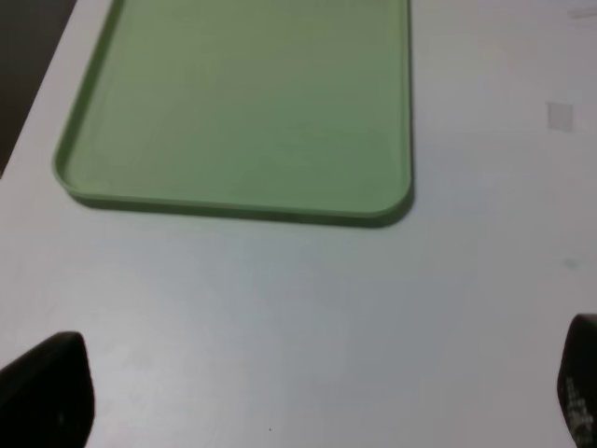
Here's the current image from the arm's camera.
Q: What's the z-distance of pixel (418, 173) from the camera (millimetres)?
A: 442 millimetres
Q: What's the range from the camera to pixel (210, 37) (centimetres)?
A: 51.9 centimetres
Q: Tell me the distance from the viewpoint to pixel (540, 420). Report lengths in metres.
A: 0.346 metres
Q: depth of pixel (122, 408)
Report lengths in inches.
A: 13.8 inches
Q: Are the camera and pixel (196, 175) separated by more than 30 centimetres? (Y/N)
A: Y
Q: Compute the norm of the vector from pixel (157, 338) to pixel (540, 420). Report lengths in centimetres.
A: 24.4 centimetres
